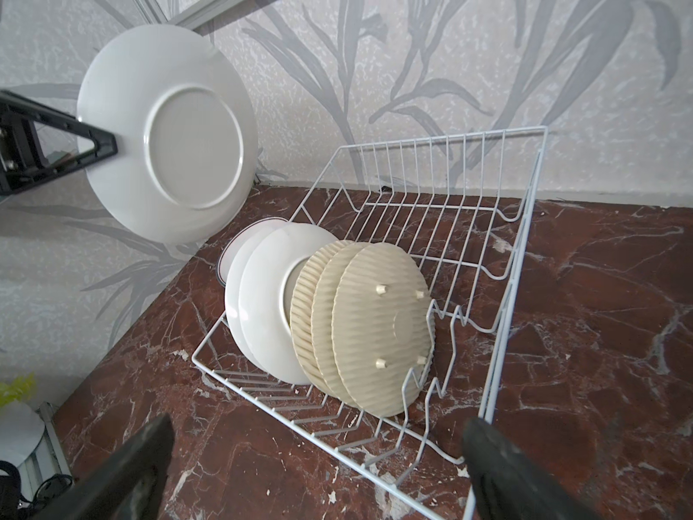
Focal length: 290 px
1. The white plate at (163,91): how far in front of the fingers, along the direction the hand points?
Approx. 231 mm.
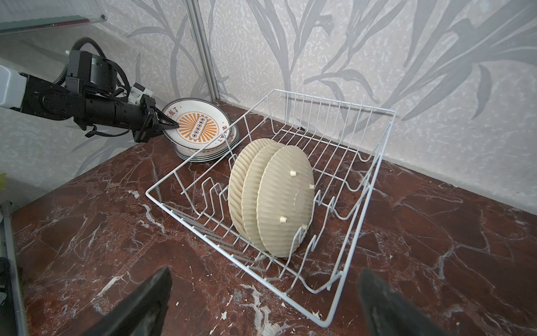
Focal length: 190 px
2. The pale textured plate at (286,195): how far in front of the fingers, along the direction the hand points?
Approx. 187 mm.
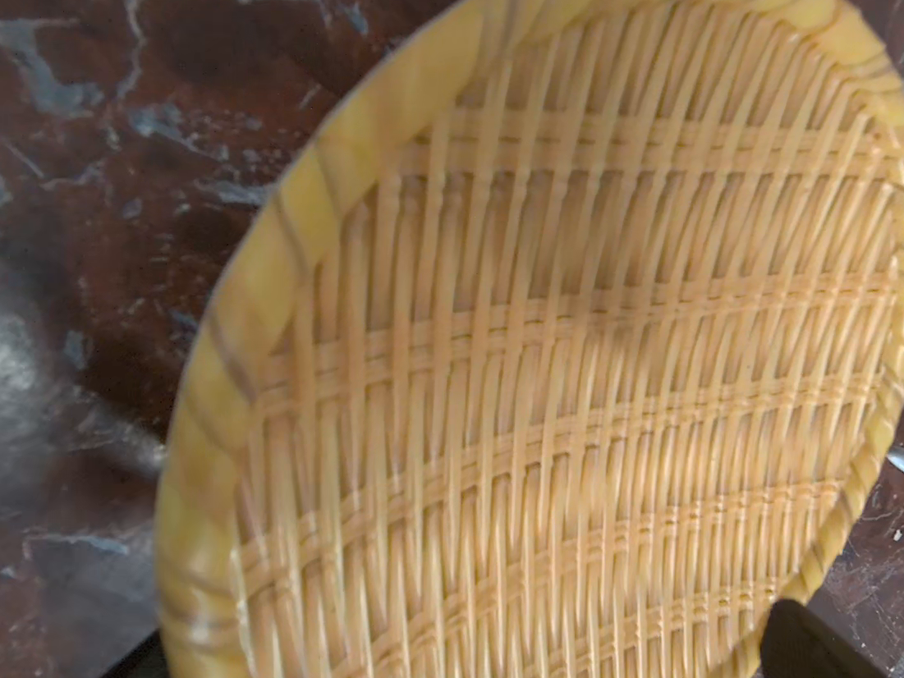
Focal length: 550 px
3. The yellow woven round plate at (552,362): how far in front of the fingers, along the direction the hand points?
Approx. 32 mm.
